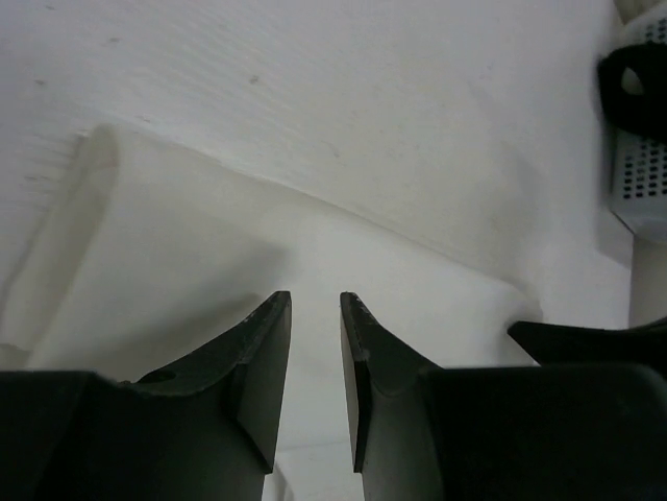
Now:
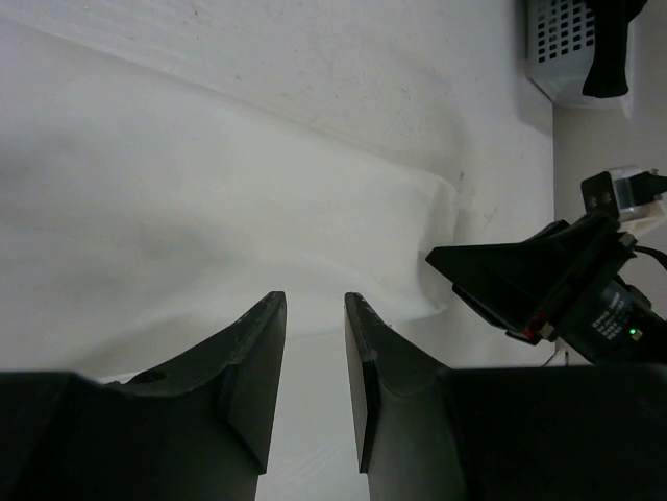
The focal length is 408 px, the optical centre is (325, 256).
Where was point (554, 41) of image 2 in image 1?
[642, 181]
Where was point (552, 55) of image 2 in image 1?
[639, 194]
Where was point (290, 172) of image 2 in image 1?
[383, 289]
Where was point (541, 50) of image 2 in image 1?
[627, 188]
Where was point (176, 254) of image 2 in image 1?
hidden
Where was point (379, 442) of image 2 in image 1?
on the gripper
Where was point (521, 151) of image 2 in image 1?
[597, 281]
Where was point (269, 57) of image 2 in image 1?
[383, 190]
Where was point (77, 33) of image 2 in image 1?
[249, 171]
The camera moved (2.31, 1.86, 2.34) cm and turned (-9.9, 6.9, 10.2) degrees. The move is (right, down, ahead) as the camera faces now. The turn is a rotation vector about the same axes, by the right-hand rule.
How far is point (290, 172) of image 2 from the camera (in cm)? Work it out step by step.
Same point in image 1: (383, 289)
Lens distortion: small
Without the rotation = (383, 289) rotated by (9.9, -6.9, -10.2) degrees = (332, 212)
Shift in x = 332 − 290 = 42 px
Pixels from centre = 332 − 325 = 7 px
Depth = (focal length × move right − pixels from centre × move ahead) / shift = (408 × 2.31 − 7 × 2.34) / 42 = (942.48 − 16.38) / 42 = 926.1 / 42 = 22.1 cm
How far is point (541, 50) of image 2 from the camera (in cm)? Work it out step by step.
Same point in image 1: (627, 188)
Lens distortion: small
Without the rotation = (627, 188) rotated by (9.9, -6.9, -10.2) degrees = (549, 73)
Shift in y = 73 − 50 = 23 px
Pixels from centre = 73 − 256 = -183 px
Depth = (focal length × move down − pixels from centre × move ahead) / shift = (408 × 1.86 − (-183) × 2.34) / 23 = (758.88 − (-428.22)) / 23 = 1187.1 / 23 = 51.6 cm
